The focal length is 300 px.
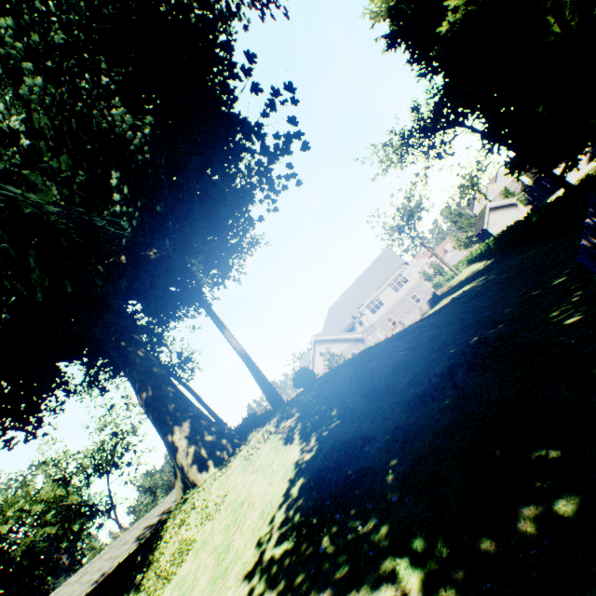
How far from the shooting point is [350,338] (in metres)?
39.8

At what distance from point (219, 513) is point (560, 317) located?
1029cm

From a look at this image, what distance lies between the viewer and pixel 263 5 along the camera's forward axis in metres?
10.9

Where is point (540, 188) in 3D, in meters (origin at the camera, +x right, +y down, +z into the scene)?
(37.45, -16.89, 46.00)

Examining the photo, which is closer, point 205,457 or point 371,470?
point 371,470

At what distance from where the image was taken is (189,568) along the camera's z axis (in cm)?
776

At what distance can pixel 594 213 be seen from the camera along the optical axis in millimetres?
6227

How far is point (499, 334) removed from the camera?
709 cm

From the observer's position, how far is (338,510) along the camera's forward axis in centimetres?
501

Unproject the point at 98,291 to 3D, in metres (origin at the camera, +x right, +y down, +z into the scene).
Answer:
(-8.76, -0.31, 13.07)

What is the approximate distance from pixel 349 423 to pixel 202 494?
7409 millimetres

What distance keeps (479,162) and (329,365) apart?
52.4m

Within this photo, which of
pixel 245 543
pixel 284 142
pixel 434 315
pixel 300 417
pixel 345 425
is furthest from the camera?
pixel 434 315

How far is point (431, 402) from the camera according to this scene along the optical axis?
6309mm

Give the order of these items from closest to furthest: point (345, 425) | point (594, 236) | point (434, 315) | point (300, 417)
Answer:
point (594, 236), point (345, 425), point (300, 417), point (434, 315)

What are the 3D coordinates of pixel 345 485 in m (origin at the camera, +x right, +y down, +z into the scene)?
(0.91, 3.57, 5.66)

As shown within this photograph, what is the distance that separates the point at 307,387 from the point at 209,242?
10.8 meters

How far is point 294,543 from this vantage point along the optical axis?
5.31 m

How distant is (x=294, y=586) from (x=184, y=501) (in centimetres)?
1163

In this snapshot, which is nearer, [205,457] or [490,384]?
[490,384]

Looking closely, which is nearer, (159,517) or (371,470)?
(371,470)

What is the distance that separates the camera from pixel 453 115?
28.0m

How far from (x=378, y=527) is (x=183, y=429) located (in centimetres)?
1231
